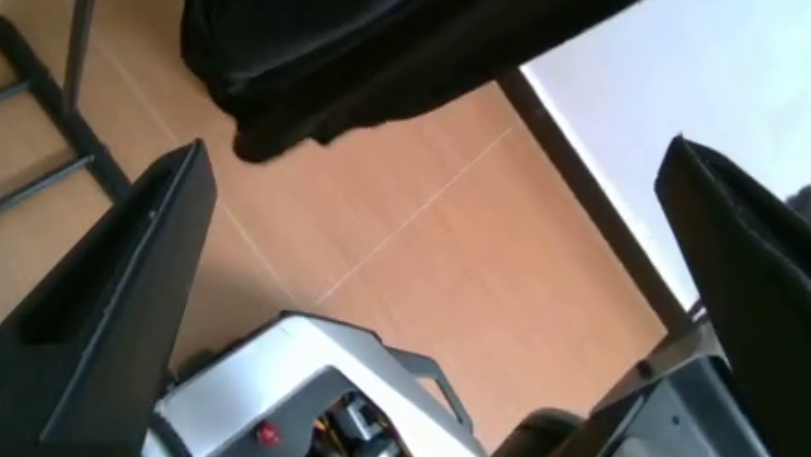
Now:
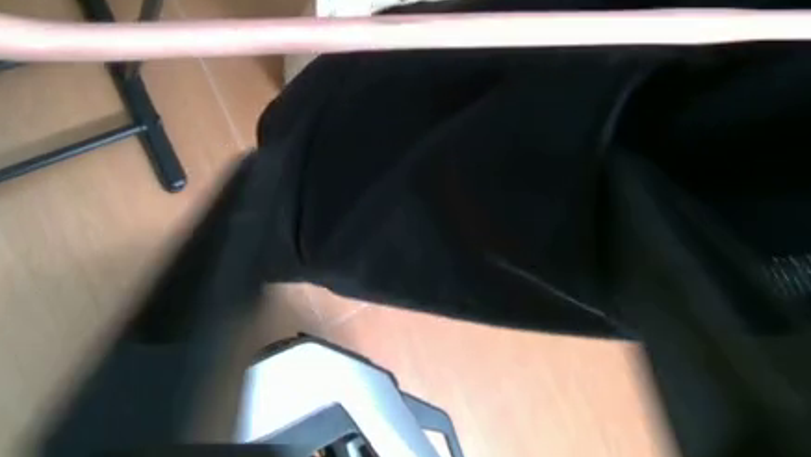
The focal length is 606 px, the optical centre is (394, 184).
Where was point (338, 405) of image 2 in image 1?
[332, 368]
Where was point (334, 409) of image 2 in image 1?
[328, 373]
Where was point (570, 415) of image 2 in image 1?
[547, 349]
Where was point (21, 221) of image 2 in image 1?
out of view
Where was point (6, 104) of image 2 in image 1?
out of view
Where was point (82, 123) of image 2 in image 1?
[28, 165]
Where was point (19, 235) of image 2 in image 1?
out of view
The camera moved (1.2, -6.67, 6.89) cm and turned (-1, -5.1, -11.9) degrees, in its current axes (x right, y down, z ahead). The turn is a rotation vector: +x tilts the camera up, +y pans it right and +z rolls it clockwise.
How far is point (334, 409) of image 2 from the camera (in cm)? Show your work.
Same point in image 1: (328, 373)
Lens distortion: small
Corrected for the turn = (328, 373) rotated by (1, 5.1, 11.9) degrees = (346, 348)
Shift in y = 348 − 409 = -61 px
Pixels from centre = 348 − 184 = 164 px
Depth = (focal length × move down − pixels from centre × move ahead) ÷ shift = (606 × (-6.67) − 164 × 6.89) ÷ (-61) = (-4042.02 − 1129.96) ÷ (-61) = -5171.98 ÷ (-61) = 84.8 cm
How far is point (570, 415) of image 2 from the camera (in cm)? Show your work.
Same point in image 1: (547, 349)
Lens distortion: small
Corrected for the turn = (547, 349) rotated by (1, 5.1, 11.9) degrees = (567, 376)
Shift in y = 376 − 415 = -39 px
Pixels from centre = 376 − 184 = 192 px
Depth = (focal length × move down − pixels from centre × move ahead) ÷ shift = (606 × (-6.67) − 192 × 6.89) ÷ (-39) = (-4042.02 − 1322.88) ÷ (-39) = -5364.9 ÷ (-39) = 137.6 cm
